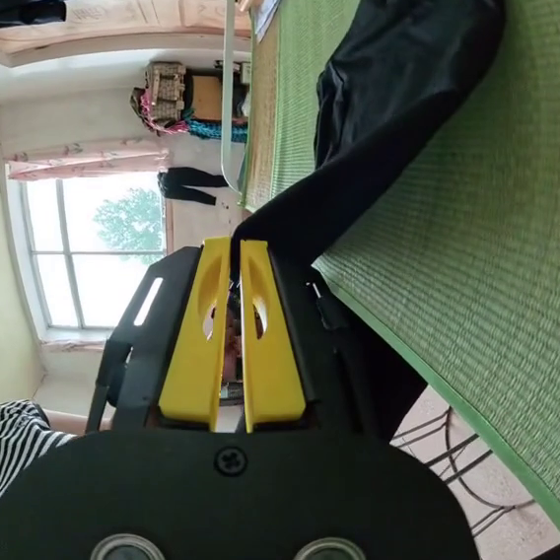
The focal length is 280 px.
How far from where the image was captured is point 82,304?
3990 millimetres

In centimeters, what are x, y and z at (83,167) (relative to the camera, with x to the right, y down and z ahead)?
(-248.2, -140.1, 276.6)

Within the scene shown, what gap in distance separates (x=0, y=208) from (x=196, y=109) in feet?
10.567

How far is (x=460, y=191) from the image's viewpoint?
22.6cm

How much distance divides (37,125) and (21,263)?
2150 mm

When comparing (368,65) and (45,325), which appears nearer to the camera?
(368,65)

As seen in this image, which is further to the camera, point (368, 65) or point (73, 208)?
point (73, 208)

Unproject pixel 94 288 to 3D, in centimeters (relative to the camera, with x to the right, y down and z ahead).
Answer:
(-301.2, 20.7, 390.9)

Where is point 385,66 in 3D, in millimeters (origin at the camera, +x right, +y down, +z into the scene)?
(134, -242, 257)

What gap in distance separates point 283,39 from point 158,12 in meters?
1.535

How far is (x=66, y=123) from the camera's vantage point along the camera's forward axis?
239.6cm

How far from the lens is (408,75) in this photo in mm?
229

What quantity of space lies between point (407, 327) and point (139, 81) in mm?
3440

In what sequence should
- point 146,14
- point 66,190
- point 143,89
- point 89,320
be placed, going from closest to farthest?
point 146,14
point 143,89
point 66,190
point 89,320

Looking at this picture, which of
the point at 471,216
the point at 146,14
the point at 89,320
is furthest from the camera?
the point at 89,320

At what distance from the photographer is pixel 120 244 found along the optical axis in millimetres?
3633

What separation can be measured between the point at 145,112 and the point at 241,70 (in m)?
1.036

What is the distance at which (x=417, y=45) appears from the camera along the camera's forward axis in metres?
0.206

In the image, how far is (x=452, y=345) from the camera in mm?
242

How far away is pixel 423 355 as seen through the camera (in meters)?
0.276

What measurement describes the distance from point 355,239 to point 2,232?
469.1cm

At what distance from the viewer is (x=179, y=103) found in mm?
2097

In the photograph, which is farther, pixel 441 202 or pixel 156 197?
pixel 156 197
